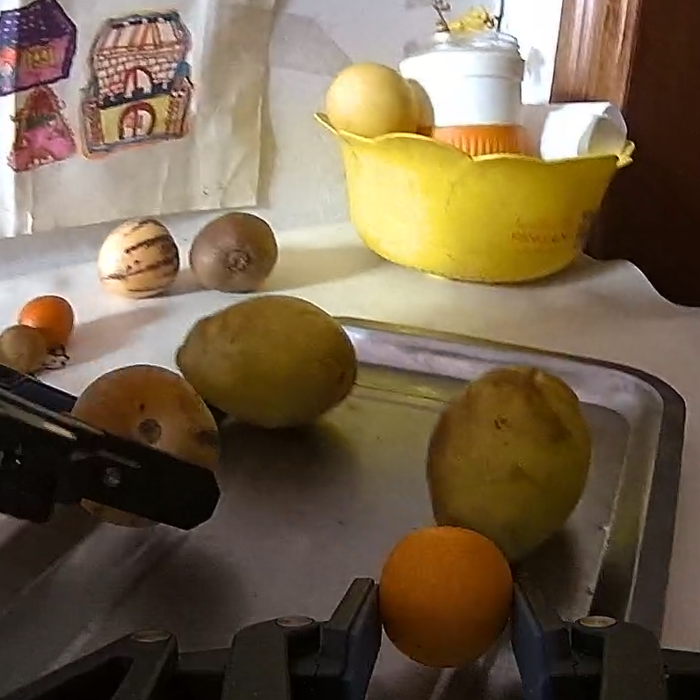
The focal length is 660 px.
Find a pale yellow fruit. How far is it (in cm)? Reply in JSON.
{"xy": [508, 448], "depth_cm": 18.6}
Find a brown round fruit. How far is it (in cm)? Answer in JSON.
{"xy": [235, 250], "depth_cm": 36.3}
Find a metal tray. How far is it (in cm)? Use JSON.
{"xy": [313, 507], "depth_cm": 22.5}
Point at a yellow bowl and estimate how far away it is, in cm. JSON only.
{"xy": [440, 210], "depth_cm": 37.6}
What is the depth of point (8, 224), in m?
0.36
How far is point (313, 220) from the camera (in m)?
0.51
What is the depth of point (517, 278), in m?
0.42
